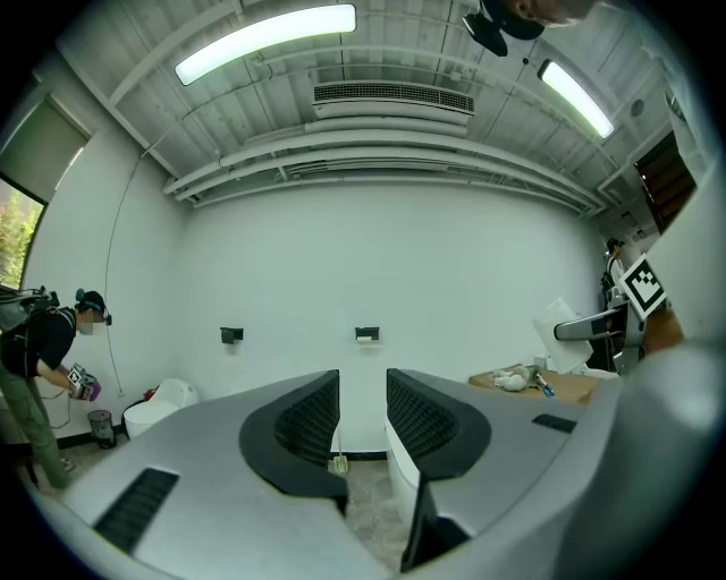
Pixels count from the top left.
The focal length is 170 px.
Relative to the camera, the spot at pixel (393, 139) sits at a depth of one hundred eighteen centimetres.
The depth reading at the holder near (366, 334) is one hundred twenty-eight centimetres.
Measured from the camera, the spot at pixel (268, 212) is one hundred fifty-six centimetres away.
